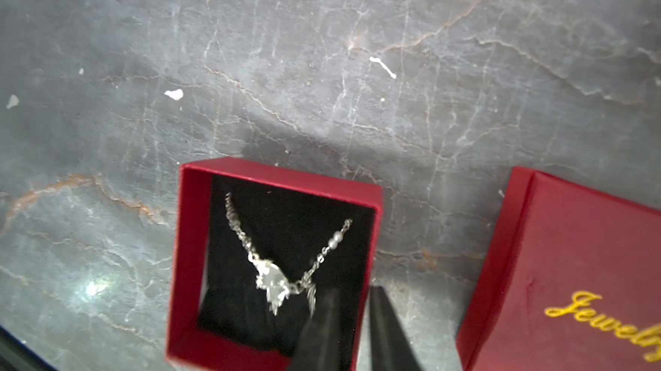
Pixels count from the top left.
Laterally, the red jewelry box near (597, 301) lies away from the gripper tips by four inches right.
The distance from the camera to the red jewelry box near (597, 301) comes out to four inches.
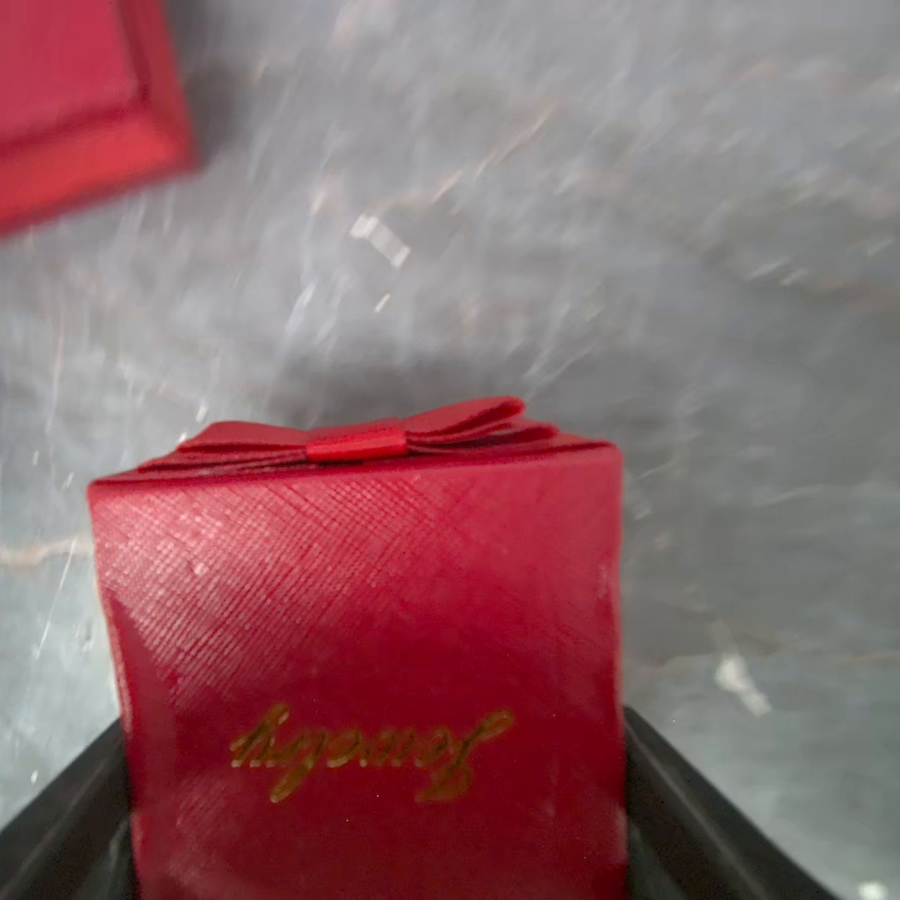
The distance from the camera to the red jewelry box near (363, 586) comes out to three inches.
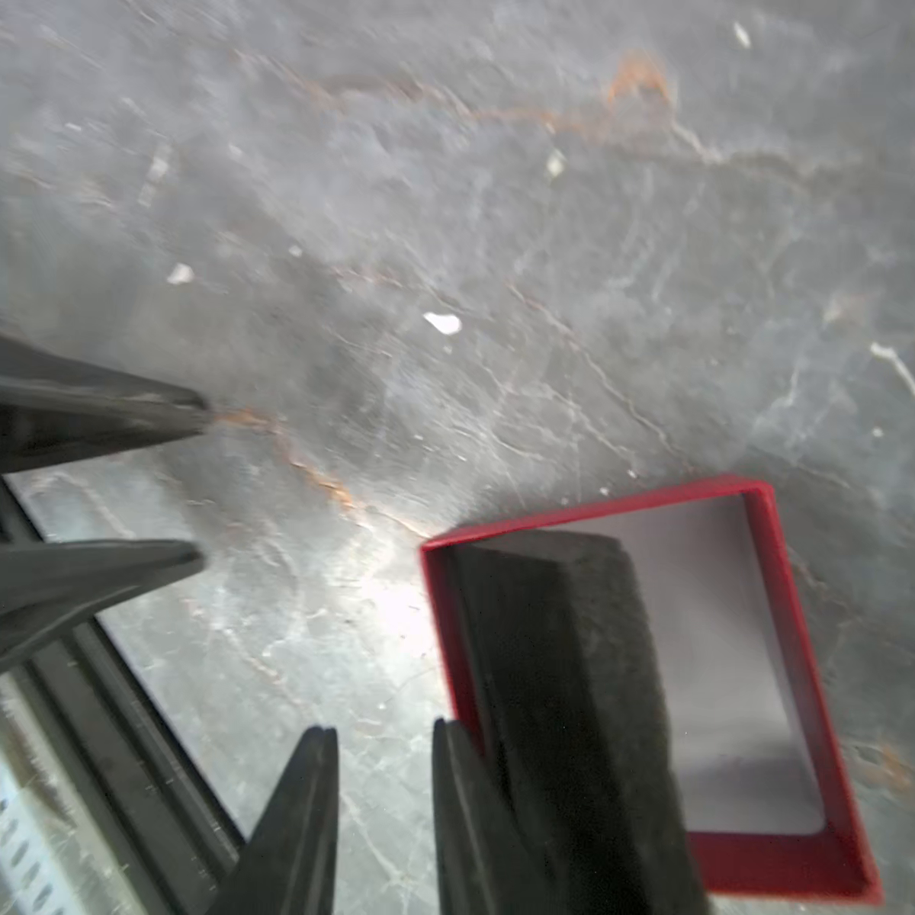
The distance from the camera to the box near (776, 836) comes out to five inches.
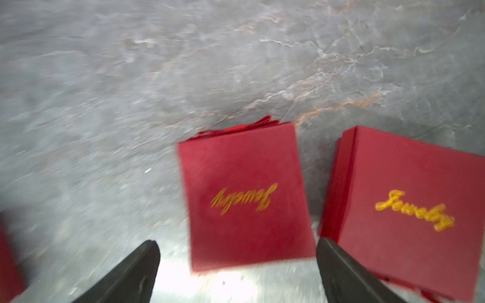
The distance from the camera to the red jewelry box near (411, 231) comes out to four inches.
